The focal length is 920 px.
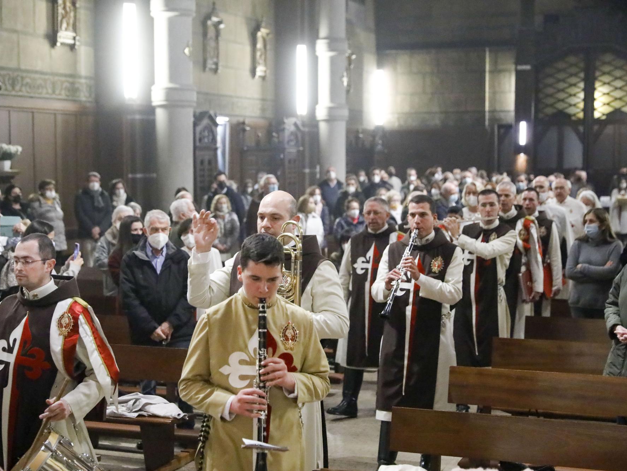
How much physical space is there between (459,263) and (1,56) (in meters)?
10.7

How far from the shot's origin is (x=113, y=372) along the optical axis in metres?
4.50

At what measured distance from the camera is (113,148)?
55.8 feet

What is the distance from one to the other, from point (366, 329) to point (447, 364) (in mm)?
1587

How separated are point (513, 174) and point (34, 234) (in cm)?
2703

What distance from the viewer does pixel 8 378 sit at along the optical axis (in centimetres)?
440

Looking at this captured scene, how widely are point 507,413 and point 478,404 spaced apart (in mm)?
1894

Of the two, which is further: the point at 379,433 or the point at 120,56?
the point at 120,56

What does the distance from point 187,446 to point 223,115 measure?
1504 cm

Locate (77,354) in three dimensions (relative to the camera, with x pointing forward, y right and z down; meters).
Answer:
(4.44, -1.14, 0.57)

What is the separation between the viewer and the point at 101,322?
7.17 m

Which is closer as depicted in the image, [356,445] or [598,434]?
[598,434]

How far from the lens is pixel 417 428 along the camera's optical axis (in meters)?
4.76

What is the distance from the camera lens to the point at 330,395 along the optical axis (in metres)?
8.84

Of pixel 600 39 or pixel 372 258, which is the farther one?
pixel 600 39

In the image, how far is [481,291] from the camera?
7.91 metres

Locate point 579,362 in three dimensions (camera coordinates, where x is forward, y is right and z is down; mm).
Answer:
(6496, 1868, 893)

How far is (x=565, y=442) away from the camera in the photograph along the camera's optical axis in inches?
183

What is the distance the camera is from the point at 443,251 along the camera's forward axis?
629 centimetres

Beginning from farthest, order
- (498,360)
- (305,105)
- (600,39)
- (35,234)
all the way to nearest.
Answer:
1. (600,39)
2. (305,105)
3. (498,360)
4. (35,234)

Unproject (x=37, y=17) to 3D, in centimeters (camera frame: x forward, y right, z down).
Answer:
(1535, -459, -362)

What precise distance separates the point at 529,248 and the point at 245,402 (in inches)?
213

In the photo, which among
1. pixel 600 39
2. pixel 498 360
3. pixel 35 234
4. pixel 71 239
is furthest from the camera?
pixel 600 39
